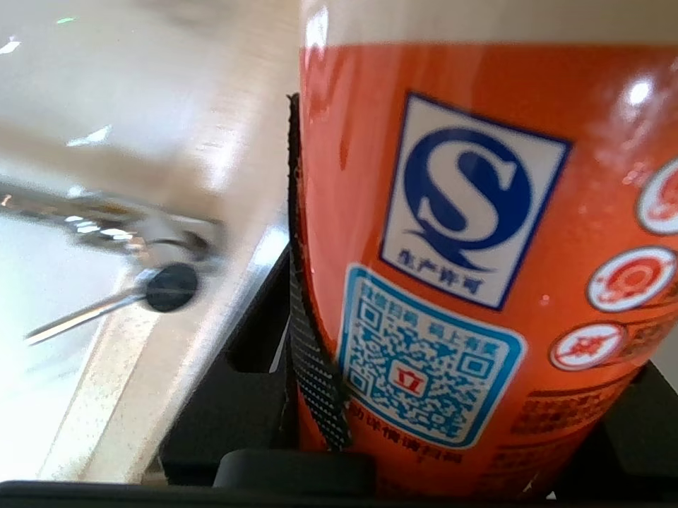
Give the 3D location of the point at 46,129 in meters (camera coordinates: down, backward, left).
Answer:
(-0.098, -0.378, 0.229)

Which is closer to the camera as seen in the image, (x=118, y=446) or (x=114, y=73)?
(x=114, y=73)

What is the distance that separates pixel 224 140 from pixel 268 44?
0.094 m

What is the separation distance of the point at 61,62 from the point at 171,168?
11.0 cm

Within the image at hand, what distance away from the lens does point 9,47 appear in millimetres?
345

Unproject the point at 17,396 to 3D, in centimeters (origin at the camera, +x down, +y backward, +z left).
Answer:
(14.7, -49.1, 32.9)

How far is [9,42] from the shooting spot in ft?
1.127

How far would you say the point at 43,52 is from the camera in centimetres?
35.4

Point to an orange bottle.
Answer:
(502, 233)

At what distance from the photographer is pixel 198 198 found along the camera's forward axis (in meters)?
0.434

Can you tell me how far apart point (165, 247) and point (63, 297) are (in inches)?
7.53

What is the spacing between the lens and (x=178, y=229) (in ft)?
1.168

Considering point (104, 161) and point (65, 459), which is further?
point (65, 459)

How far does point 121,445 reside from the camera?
0.539m

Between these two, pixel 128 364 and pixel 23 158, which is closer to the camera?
pixel 23 158

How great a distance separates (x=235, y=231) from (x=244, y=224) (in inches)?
0.43

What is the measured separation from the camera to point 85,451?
1.857ft

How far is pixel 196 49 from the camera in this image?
1.304ft
